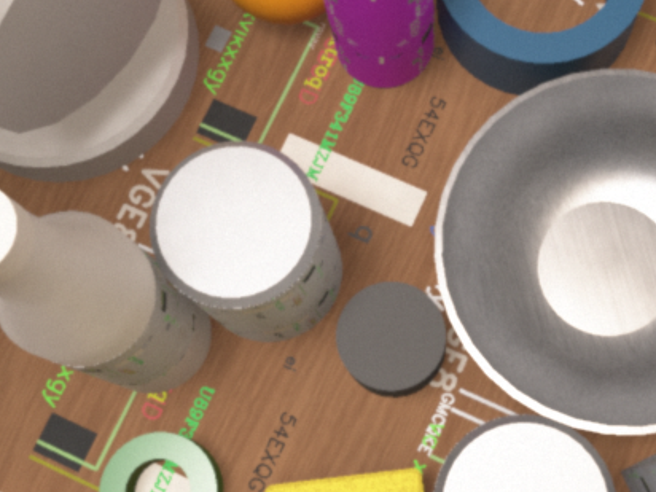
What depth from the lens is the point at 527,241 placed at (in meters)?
0.576

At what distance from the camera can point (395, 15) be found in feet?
1.696

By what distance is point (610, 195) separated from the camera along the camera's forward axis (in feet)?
1.895

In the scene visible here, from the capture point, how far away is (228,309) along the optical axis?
1.586 feet

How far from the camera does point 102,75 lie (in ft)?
1.778

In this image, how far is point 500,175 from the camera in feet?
1.864

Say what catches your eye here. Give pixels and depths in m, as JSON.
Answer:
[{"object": "can", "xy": [247, 241], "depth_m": 0.482}, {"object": "bottle", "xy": [70, 288], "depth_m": 0.418}, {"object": "bowl", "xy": [623, 250], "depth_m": 0.571}]

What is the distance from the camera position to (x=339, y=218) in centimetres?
59.4

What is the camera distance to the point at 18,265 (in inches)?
14.76

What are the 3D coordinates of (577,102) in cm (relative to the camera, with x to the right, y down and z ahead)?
(12.4, -7.2, 55.9)

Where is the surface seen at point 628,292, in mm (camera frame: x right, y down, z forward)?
(153, 23, 566)
